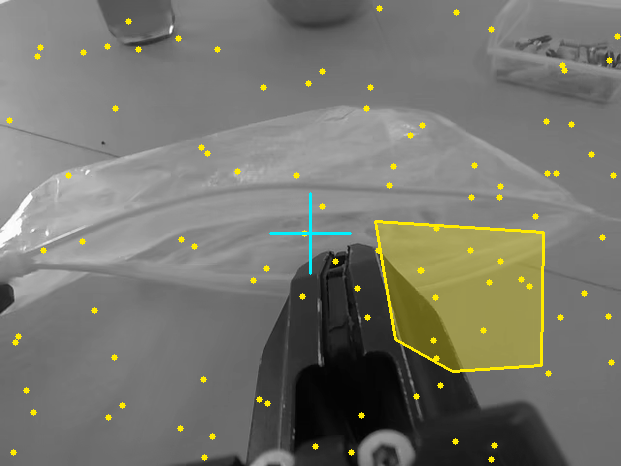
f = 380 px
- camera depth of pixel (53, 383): 0.136 m.
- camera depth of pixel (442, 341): 0.064 m.
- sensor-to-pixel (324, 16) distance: 0.343 m.
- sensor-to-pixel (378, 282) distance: 0.071 m.
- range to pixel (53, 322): 0.148 m.
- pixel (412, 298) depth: 0.070 m.
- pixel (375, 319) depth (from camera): 0.064 m.
